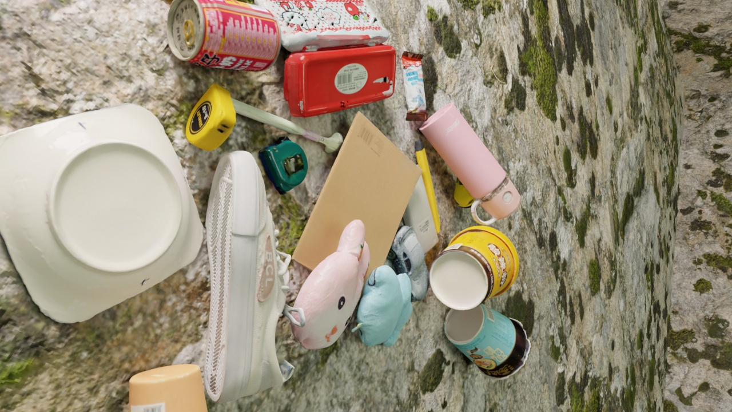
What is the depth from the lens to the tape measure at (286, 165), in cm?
60.3
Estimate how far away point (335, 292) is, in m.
0.59
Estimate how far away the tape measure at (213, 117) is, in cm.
51.1
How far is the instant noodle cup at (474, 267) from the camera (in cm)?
81.2
